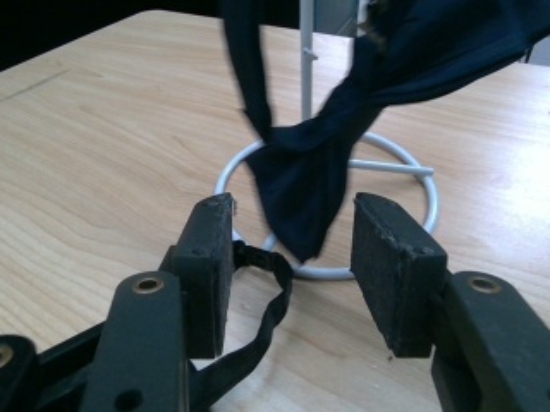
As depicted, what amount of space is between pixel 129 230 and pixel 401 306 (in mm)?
186

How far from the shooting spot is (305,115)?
0.204 metres

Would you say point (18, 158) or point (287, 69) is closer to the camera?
point (18, 158)

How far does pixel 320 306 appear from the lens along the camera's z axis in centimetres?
18.0

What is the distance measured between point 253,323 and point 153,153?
0.532 feet

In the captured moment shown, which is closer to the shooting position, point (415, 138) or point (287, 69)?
point (415, 138)

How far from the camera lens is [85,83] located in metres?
0.378

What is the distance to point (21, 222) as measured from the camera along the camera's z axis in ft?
0.768

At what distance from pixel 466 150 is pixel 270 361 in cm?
19.8

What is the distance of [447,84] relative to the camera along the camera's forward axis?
110 millimetres

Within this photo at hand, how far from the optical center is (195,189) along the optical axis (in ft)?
0.810

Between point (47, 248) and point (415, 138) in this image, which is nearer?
point (47, 248)

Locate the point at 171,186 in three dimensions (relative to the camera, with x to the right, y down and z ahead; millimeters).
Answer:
(-70, -13, 250)

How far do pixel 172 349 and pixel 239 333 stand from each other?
12.4 centimetres

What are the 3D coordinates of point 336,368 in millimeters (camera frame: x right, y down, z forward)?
(26, 69, 160)

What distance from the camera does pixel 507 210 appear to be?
0.220 metres

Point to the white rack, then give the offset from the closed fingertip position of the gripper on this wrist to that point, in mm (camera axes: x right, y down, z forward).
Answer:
[432, 205], offset (86, -7, 107)

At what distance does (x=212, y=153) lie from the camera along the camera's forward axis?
27.4 cm

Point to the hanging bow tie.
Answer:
(313, 184)
